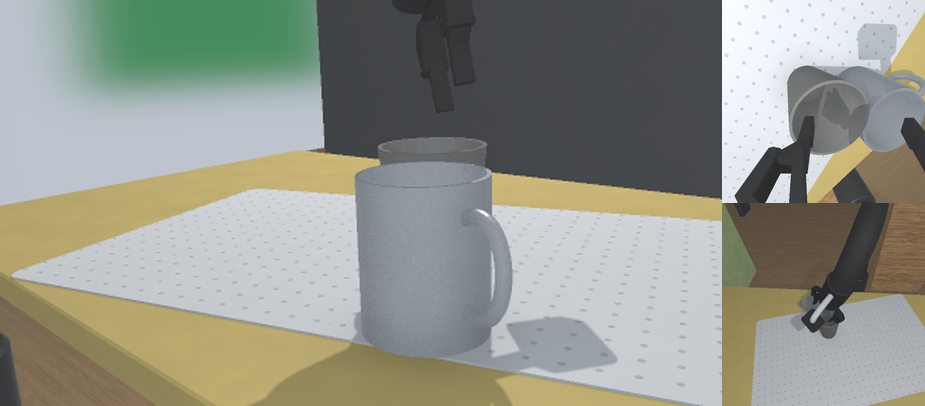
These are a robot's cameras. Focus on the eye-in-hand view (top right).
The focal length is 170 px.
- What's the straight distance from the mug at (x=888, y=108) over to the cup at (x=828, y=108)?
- 10.4 centimetres
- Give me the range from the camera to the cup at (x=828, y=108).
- 25.1 centimetres
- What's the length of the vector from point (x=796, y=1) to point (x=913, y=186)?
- 240.7 centimetres
